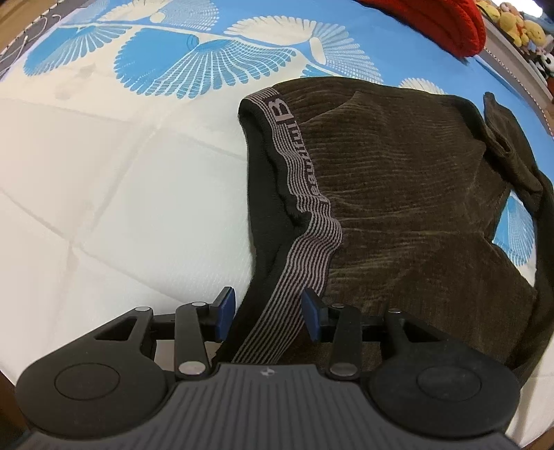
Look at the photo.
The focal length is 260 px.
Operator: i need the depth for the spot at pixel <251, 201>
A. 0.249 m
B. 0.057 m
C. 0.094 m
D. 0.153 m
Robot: A
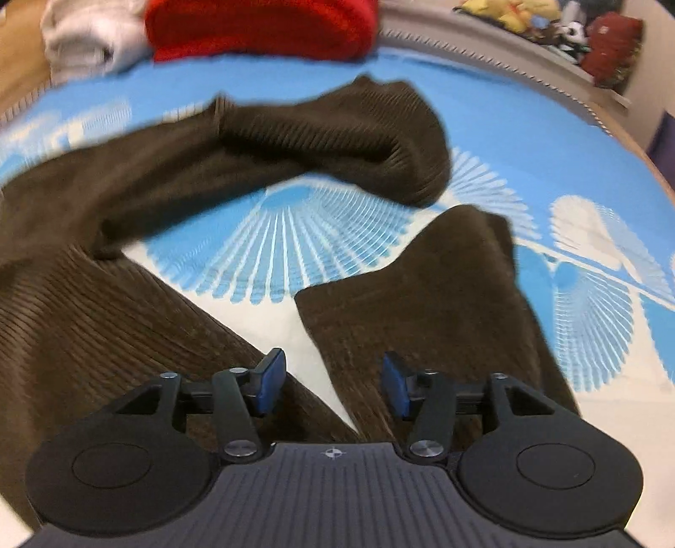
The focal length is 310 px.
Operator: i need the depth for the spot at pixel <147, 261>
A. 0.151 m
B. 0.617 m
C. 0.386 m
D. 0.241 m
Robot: D
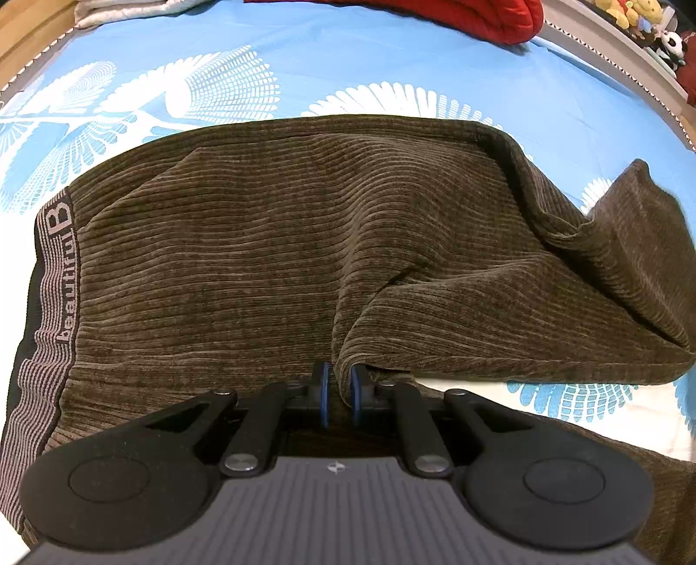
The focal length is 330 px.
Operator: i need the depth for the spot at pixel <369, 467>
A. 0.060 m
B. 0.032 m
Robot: A
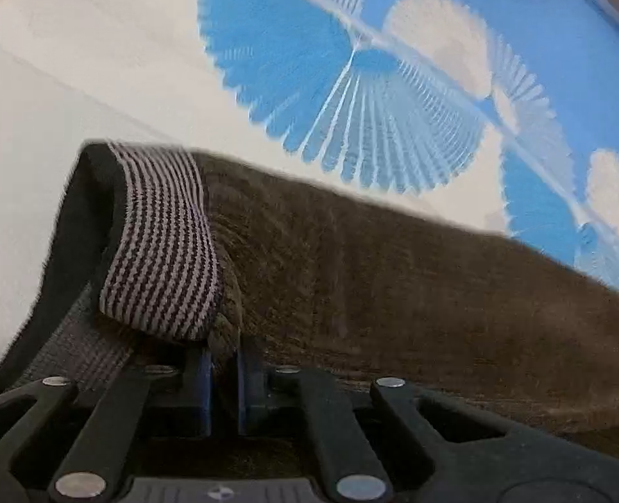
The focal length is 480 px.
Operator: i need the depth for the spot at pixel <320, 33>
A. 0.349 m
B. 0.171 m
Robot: A
